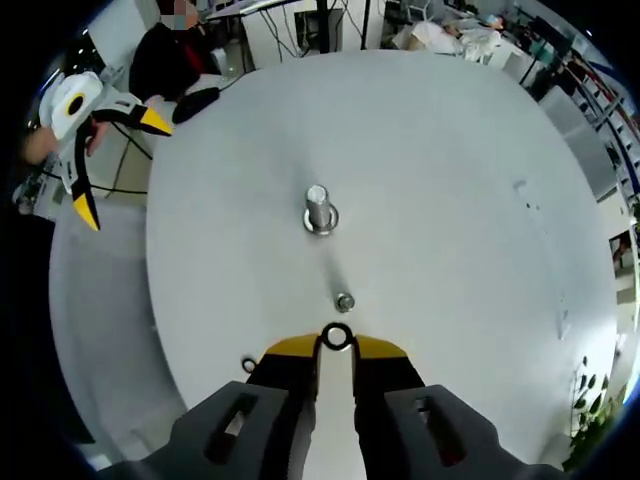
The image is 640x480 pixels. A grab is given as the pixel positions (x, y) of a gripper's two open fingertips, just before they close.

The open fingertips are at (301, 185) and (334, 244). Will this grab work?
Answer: Yes

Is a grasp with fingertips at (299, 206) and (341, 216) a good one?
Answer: Yes

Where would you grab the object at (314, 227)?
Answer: [[307, 241], [332, 185]]

